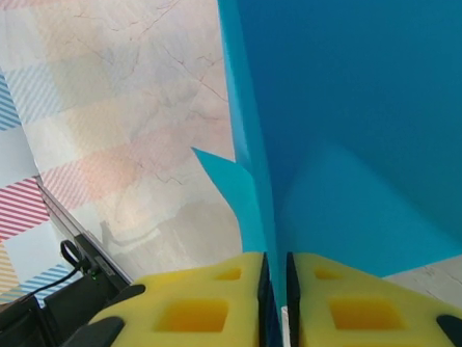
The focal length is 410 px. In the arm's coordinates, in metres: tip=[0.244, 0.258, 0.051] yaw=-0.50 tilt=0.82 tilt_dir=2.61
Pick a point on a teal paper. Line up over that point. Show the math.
Teal paper: pixel (399, 3)
Going straight down, the gripper lands at: (322, 240)
Gap right in the picture ≈ 0.006 m
Gap up in the picture ≈ 0.057 m
Picture right, in the arm's axes = (cos(yaw), sin(yaw)) = (cos(-0.50), sin(-0.50)) = (0.878, -0.479)
Picture up, in the arm's axes = (-sin(yaw), cos(yaw)) = (0.479, 0.878)
Move = gap right × picture right + gap up × picture up = 0.006 × (0.878, -0.479) + 0.057 × (0.479, 0.878) = (0.033, 0.047) m
New position = tip + move = (0.244, 0.258) + (0.033, 0.047) = (0.277, 0.305) m
Length of the move = √(0.033² + 0.047²) = 0.057 m
Lined up before moving (within 0.02 m)? 0.057 ≥ 0.02, so no
